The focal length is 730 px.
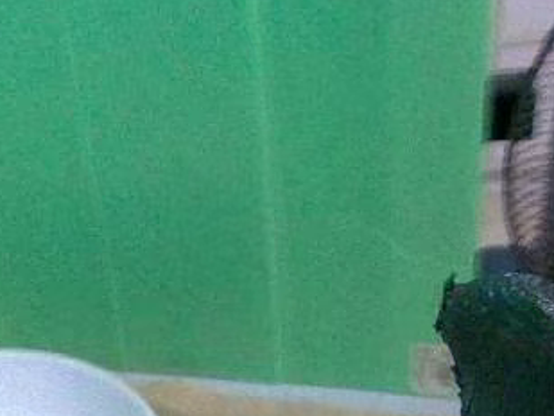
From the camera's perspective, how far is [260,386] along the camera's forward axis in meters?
0.343

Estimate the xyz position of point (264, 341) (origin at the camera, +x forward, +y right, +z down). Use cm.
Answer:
(33.6, -0.6, 6.2)

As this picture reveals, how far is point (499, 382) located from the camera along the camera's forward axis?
0.089 m

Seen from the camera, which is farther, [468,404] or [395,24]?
[395,24]

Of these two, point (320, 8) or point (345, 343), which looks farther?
point (345, 343)

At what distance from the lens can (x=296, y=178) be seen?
296 millimetres

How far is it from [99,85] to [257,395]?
0.158 meters

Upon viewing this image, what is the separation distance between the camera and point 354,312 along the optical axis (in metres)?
0.318

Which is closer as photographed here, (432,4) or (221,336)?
(432,4)

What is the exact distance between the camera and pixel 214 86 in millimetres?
286

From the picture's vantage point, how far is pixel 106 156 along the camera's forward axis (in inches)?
12.25

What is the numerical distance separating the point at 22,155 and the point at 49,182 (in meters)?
0.017

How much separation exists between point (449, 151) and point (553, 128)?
0.998ft

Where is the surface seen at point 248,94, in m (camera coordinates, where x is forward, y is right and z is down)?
(0.285, -0.012, -0.044)

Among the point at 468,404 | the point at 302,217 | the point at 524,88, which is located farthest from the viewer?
the point at 524,88

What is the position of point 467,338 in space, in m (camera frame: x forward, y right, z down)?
(0.096, 0.024, 0.017)

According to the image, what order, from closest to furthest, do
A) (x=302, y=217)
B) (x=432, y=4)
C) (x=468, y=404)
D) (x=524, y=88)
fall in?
(x=468, y=404), (x=432, y=4), (x=302, y=217), (x=524, y=88)

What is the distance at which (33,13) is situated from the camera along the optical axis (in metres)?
0.290

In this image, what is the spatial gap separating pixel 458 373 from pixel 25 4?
0.826 feet

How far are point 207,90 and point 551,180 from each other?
36.3 centimetres

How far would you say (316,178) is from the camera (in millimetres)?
294

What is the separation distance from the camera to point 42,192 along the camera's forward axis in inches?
12.91

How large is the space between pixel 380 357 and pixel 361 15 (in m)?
0.147
